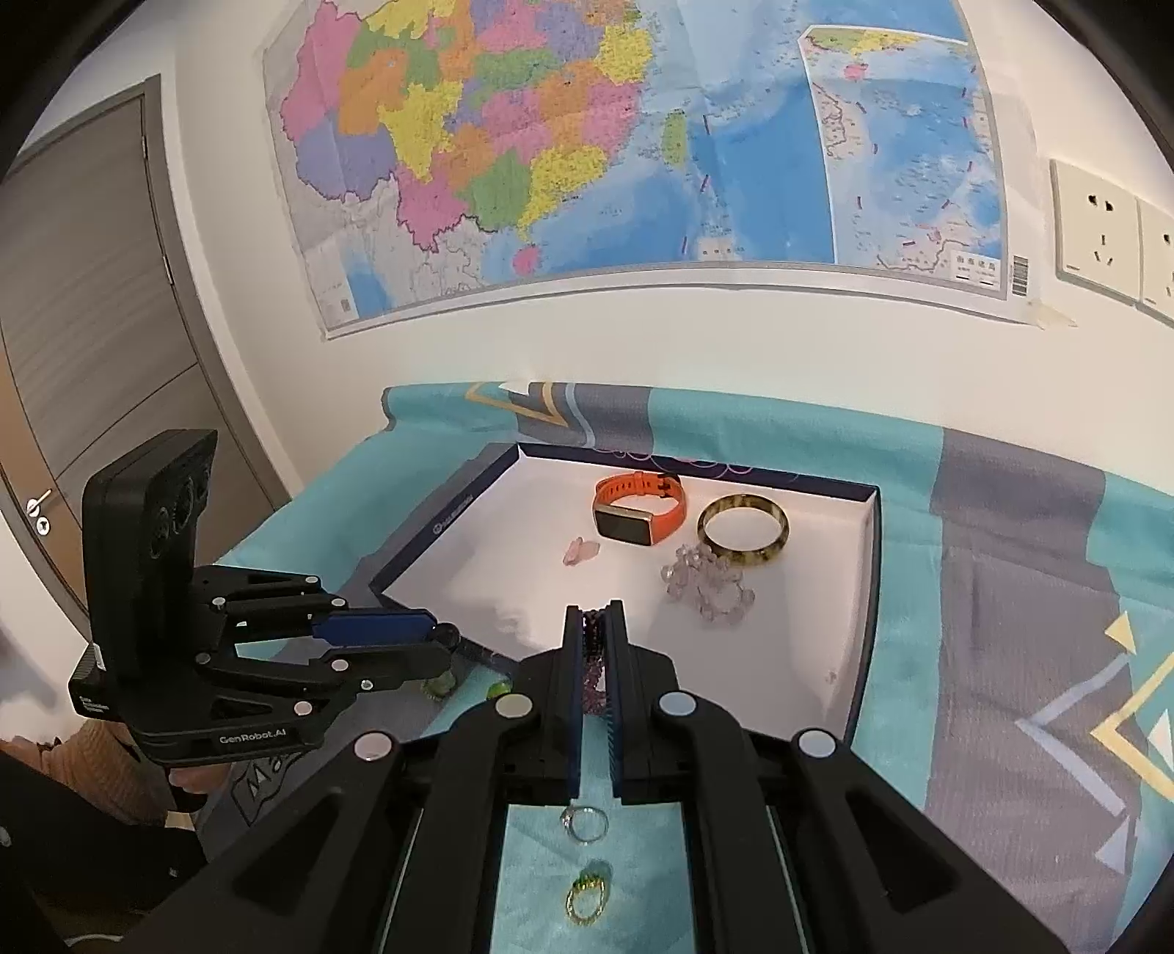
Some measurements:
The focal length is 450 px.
Operator: Tell me how far into the scene the orange watch at <625, 525> sits, measured from the camera.
1) 14.8 centimetres 2) 21.0 centimetres 3) 29.8 centimetres
Robot: 3
Operator: Tell me how far into the scene the map at <458, 147> sits, measured from the camera.
1) 64.3 centimetres 2) 8.5 centimetres 3) 32.7 centimetres 4) 16.7 centimetres
Robot: 3
Operator: Quick one: is the orange watch at <625, 525> under 10 centimetres wide?
1) No 2) Yes
Robot: 2
